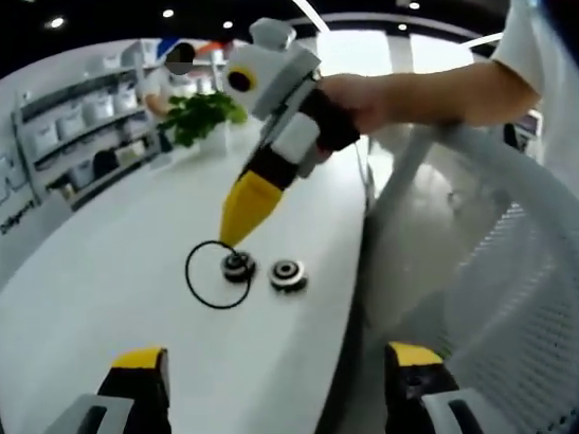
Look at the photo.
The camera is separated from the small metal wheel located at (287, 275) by 24.5 centimetres.
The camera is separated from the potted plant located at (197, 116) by 72.1 centimetres.
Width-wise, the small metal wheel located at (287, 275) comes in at 4.0 centimetres.
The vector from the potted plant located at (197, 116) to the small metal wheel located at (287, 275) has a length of 76.5 centimetres.
